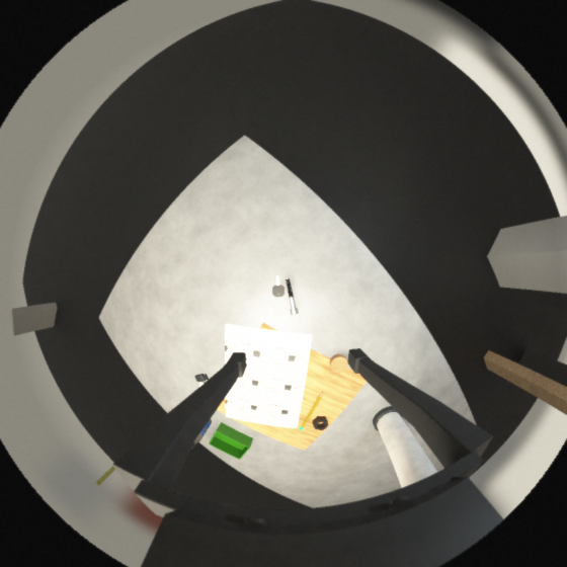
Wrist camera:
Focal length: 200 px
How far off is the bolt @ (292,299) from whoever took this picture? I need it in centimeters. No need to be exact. 44
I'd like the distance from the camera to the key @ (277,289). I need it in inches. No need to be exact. 18
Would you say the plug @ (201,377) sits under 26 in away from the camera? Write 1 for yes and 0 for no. 1
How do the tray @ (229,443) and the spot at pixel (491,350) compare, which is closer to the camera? tray @ (229,443)
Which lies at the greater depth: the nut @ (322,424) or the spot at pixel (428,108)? spot at pixel (428,108)
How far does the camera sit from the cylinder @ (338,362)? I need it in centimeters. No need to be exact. 43
